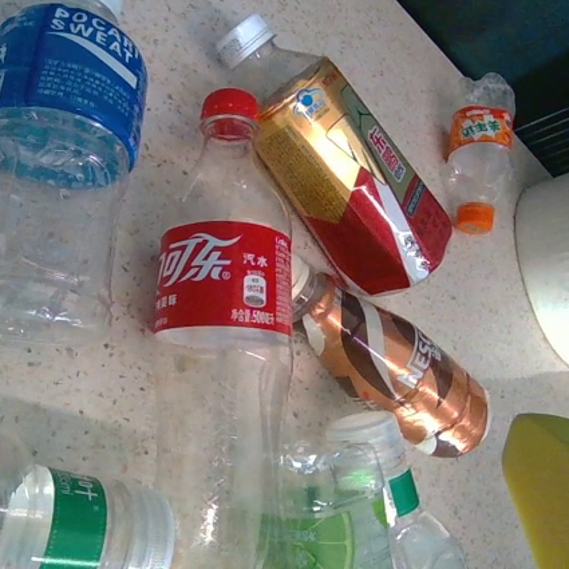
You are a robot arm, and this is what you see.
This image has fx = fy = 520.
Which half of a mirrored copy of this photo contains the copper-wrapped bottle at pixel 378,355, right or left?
left
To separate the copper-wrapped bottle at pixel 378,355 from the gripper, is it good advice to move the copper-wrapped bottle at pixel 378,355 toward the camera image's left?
no
